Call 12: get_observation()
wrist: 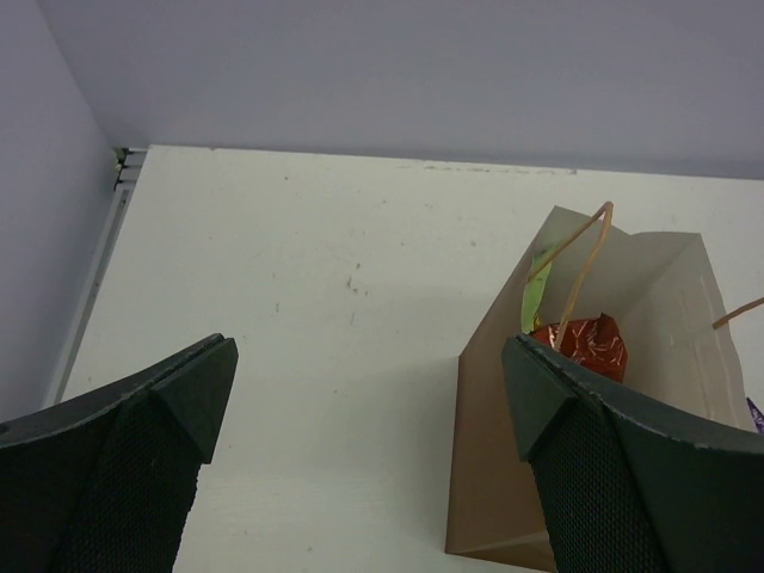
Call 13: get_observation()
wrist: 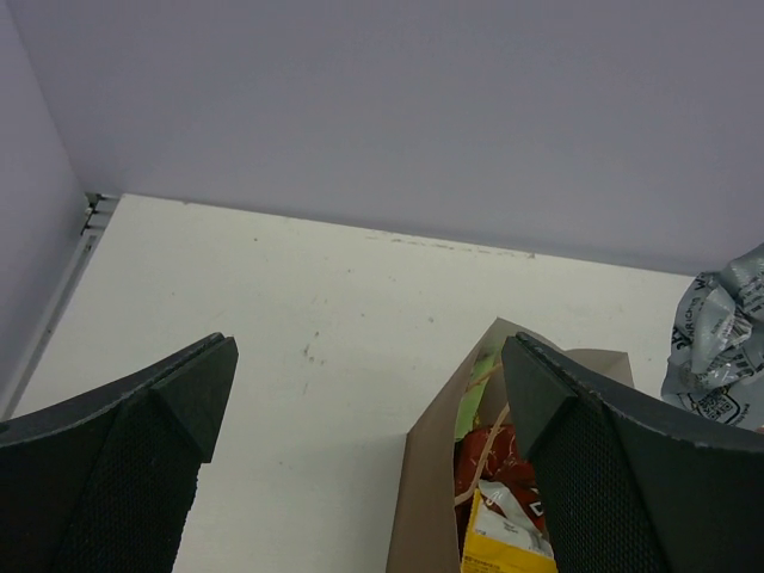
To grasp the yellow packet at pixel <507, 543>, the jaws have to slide right.
